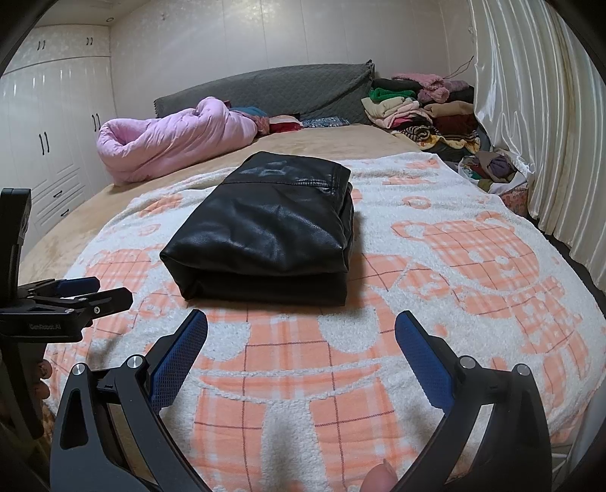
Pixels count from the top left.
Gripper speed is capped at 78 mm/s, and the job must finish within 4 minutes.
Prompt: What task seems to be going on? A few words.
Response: Folding a black leather-like item

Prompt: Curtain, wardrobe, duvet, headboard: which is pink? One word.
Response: Duvet

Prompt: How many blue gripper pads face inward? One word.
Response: Two

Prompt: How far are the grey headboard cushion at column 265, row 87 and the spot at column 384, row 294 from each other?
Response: Around 84.0 inches, point to point.

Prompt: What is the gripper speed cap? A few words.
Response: 78 mm/s

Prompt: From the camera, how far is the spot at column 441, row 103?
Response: Approximately 48.6 inches.

